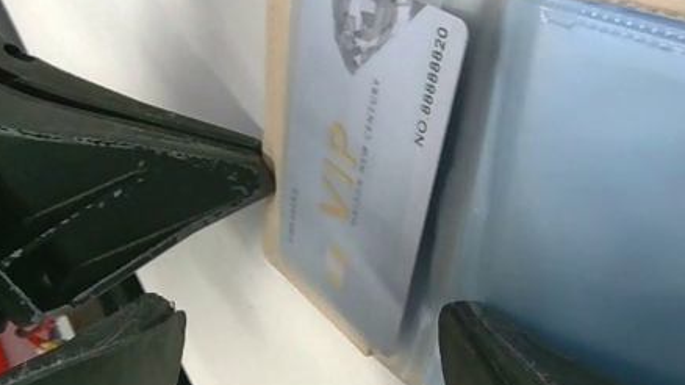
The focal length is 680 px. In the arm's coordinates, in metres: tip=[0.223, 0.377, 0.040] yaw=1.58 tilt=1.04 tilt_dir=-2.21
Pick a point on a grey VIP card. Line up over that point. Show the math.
Grey VIP card: at (379, 44)
Spot straight below the gripper: (401, 284)
Gap right in the image ~ -0.010 m
Gap up in the image ~ 0.055 m
Image right, in the arm's axes = (cos(yaw), sin(yaw)) = (cos(1.58), sin(1.58)) = (-0.009, 1.000)
Image up, in the arm's axes = (-sin(yaw), cos(yaw)) = (-1.000, -0.009)
Move = gap right * image right + gap up * image up = -0.010 * (-0.009, 1.000) + 0.055 * (-1.000, -0.009) = (-0.055, -0.010) m
New position = tip + move = (0.223, 0.377) + (-0.055, -0.010) = (0.168, 0.367) m
Distance to move = sqrt((-0.055)**2 + (-0.010)**2) = 0.056 m
Already lined up (within 0.02 m)? 0.056 >= 0.02, so no
